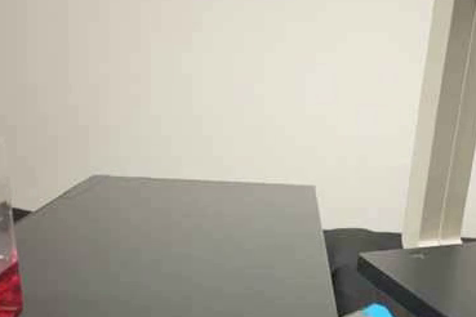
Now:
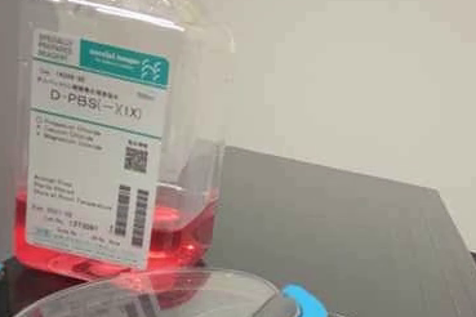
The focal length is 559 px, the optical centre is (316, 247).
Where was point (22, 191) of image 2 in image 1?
out of view
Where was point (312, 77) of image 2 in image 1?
[189, 80]
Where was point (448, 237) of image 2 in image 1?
[307, 239]
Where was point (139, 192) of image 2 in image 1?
out of view
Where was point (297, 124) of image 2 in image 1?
[183, 129]
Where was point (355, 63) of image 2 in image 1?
[229, 60]
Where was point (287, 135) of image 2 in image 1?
[175, 143]
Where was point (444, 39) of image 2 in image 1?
[312, 24]
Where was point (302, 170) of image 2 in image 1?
[169, 187]
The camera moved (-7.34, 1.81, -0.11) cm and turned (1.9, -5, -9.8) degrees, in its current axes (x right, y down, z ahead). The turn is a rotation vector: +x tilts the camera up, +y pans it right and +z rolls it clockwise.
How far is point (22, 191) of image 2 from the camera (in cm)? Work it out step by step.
Same point in image 1: out of view, so can't triangulate
Estimated depth ~ 24.4 cm
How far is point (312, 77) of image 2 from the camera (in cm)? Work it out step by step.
Same point in image 1: (189, 80)
Lens distortion: small
Corrected for the turn = (189, 80) rotated by (-1.9, 5, 9.8) degrees = (268, 87)
Disparity in x = 268 - 312 = -44 px
Pixels from centre = 268 - 316 = -48 px
Depth = (focal length * move right - pixels from centre * move ahead) / disparity = (559 * (-7.34) - (-48) * (-0.11)) / (-44) = (-4103.06 - 5.28) / (-44) = -4108.34 / (-44) = 93.4 cm
